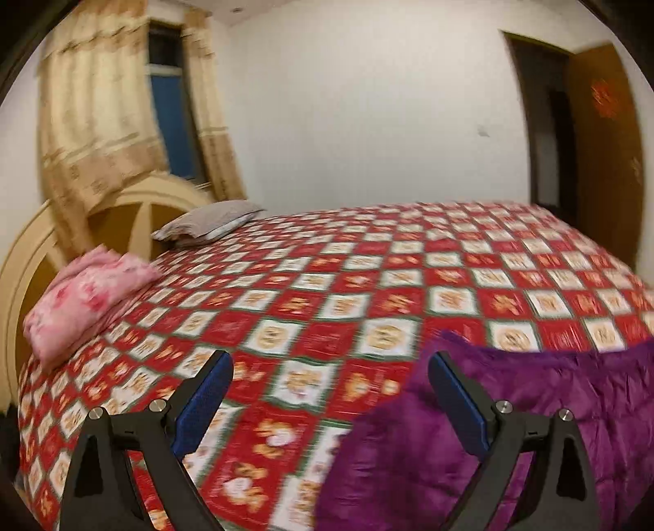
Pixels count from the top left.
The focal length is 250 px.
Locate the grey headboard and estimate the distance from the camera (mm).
I can't tell, because I don't see any grey headboard.

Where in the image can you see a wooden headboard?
<122, 213>

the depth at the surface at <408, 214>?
940 millimeters

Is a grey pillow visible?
Yes

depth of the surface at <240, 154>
1871 millimeters

